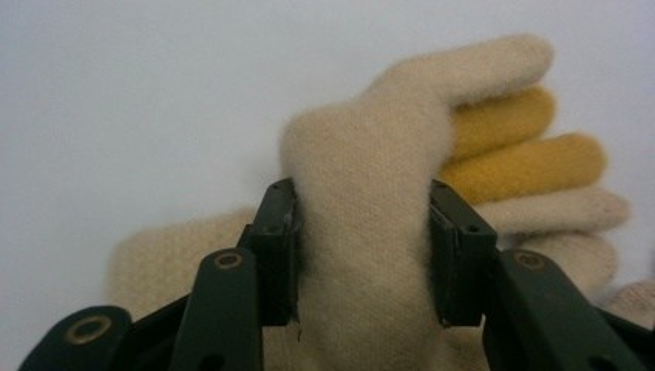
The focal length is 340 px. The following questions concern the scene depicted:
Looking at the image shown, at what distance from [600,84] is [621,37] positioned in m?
0.032

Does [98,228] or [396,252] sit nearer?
[396,252]

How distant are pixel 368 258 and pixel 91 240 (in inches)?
4.05

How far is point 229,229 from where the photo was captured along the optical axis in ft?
0.336

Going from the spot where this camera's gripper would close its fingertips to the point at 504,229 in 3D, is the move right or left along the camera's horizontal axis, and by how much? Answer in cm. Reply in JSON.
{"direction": "right", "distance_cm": 4.6}

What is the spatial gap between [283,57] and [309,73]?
16 millimetres

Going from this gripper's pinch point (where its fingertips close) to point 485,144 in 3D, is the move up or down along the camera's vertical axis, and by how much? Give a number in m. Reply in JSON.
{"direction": "up", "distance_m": 0.022}

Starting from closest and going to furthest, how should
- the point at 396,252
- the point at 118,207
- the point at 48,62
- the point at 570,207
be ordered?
the point at 396,252 → the point at 570,207 → the point at 118,207 → the point at 48,62

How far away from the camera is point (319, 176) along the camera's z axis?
0.088m

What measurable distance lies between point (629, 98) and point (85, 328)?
0.201 metres

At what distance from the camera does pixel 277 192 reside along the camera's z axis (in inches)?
3.72

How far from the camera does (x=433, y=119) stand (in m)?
0.097

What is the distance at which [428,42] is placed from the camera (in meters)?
0.159

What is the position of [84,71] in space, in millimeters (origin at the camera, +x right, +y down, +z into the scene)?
(-113, -53, 155)

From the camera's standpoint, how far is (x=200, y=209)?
12.6cm

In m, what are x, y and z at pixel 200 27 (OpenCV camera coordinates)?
(-0.063, -0.079, 0.166)

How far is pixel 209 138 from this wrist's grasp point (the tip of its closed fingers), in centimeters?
6.9

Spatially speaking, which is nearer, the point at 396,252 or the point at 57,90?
the point at 396,252

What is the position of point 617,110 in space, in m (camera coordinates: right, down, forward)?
(0.123, -0.032, 0.141)

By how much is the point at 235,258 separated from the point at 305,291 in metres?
0.022

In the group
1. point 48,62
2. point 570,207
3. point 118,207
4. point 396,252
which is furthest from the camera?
point 48,62

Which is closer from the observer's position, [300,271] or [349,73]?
[300,271]

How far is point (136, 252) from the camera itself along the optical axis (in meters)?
0.098

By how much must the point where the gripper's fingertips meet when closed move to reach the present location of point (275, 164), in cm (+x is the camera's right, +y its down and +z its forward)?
(-2.9, -1.7, 2.2)

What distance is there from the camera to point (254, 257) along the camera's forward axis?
0.071m

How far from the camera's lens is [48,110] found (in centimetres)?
14.6

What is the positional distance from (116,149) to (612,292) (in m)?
0.185
